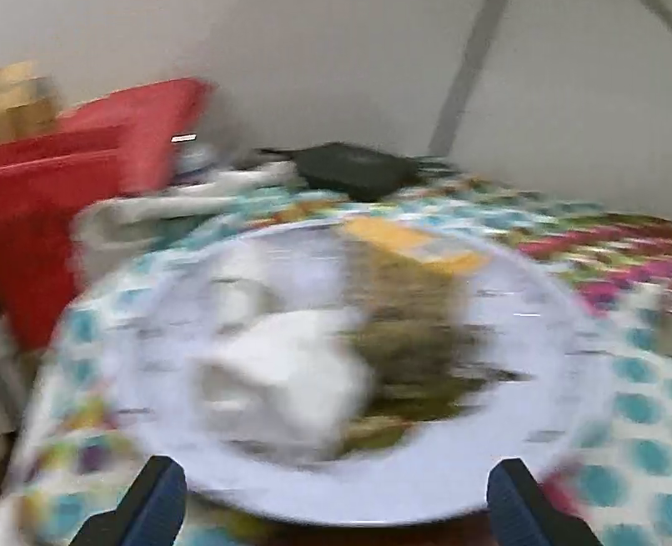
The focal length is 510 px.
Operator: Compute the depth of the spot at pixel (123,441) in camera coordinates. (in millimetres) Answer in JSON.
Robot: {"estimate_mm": 219}
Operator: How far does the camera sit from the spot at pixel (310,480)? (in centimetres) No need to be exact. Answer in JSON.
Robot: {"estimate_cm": 20}
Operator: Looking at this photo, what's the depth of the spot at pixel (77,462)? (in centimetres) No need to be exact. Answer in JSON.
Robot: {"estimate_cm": 20}
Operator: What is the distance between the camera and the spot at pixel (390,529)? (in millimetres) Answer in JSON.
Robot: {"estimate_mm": 178}
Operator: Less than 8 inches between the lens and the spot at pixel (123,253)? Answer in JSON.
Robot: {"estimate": false}
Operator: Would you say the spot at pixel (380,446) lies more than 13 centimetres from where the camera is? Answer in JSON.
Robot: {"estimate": true}
